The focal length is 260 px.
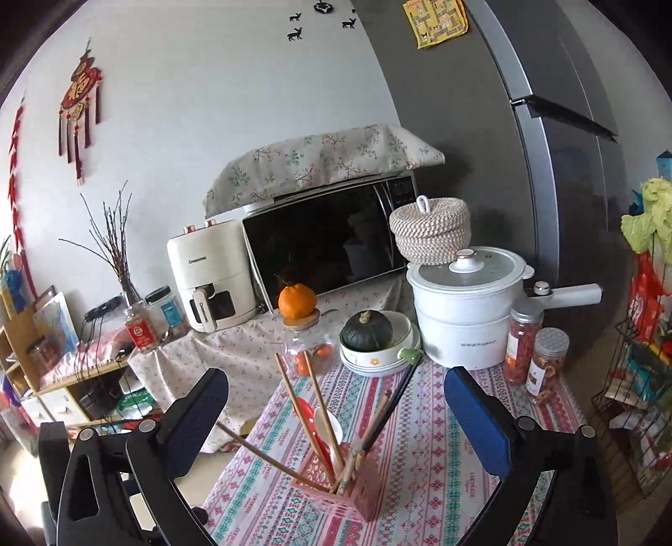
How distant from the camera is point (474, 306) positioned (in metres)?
0.361

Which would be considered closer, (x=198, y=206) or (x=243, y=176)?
(x=243, y=176)

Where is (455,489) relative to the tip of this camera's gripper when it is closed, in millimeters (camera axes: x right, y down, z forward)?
(152, 217, 111)

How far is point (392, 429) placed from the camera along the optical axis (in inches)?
14.59

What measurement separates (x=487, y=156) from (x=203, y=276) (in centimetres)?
80.8

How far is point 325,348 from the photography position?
59.4cm

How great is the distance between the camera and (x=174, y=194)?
76.2 cm

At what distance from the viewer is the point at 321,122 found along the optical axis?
31.17 inches

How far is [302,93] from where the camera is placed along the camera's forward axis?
0.738 m

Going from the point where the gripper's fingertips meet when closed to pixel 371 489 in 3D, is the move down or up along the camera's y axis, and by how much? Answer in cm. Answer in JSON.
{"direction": "down", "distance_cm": 20.0}

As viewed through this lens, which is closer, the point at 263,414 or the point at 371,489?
the point at 371,489

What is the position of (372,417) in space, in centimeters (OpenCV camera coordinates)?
(5.9, 20.9, 40.8)

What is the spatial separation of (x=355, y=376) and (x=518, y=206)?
552 millimetres

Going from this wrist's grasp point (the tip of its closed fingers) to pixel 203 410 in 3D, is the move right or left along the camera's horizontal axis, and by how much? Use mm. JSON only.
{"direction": "left", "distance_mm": 53}

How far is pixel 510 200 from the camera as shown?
50.1cm

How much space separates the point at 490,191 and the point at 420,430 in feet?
1.952

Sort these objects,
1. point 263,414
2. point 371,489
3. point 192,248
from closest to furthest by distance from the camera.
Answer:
point 371,489 → point 263,414 → point 192,248

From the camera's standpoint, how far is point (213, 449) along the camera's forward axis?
662mm

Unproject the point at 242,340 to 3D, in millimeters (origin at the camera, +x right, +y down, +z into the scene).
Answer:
(-268, 127, 690)

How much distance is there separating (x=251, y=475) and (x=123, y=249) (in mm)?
898

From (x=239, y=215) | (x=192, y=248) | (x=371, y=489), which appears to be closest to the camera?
(x=371, y=489)

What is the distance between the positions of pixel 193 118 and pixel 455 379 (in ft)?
3.559

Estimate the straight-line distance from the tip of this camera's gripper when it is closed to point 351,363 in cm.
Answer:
38.4

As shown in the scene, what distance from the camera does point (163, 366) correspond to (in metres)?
0.640

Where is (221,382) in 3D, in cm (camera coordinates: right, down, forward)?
(-5.1, 3.8, 10.0)

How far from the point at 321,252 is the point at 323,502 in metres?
0.525

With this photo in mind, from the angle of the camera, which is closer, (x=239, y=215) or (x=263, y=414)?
(x=263, y=414)
